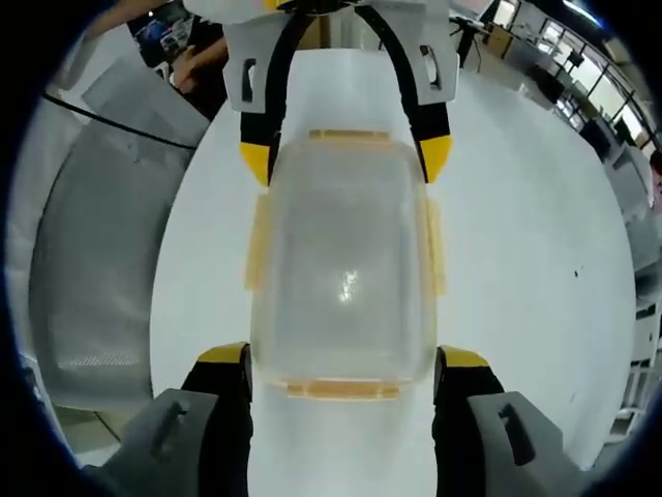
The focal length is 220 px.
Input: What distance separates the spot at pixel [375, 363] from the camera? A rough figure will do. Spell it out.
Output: fifteen centimetres
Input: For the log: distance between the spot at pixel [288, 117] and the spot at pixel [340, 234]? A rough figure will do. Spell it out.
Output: twenty centimetres
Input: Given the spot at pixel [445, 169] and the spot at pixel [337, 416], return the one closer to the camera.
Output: the spot at pixel [337, 416]
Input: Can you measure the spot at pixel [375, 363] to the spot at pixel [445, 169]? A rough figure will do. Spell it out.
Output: twenty-three centimetres
